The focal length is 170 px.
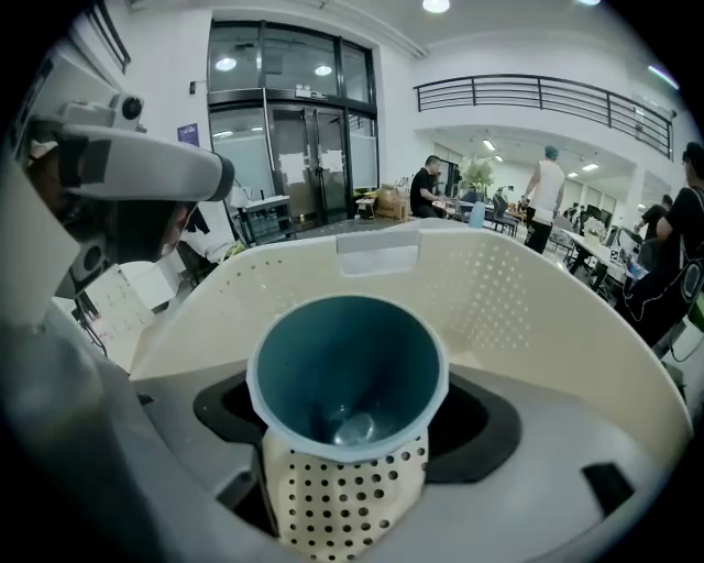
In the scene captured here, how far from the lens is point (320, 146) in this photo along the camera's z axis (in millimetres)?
2736

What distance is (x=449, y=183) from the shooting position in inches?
175.00

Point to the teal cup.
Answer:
[347, 374]

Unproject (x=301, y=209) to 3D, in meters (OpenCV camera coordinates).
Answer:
(-0.993, -1.395, 3.092)

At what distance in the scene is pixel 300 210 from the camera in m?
3.083

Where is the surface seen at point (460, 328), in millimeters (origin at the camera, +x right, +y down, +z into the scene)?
(139, 63, 187)

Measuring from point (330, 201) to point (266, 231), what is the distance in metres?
1.487

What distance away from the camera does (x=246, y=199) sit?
196.3 centimetres

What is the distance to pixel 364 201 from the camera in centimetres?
341.2

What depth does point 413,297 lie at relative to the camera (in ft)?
0.547

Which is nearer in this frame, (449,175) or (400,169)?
(400,169)

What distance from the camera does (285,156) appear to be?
2.471 m

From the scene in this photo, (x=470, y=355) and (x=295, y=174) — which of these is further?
(x=295, y=174)

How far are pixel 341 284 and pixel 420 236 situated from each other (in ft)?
0.266

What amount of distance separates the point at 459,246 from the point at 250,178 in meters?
3.269

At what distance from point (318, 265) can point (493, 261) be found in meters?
0.169

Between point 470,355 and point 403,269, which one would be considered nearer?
point 403,269

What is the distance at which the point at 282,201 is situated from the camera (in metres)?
2.469
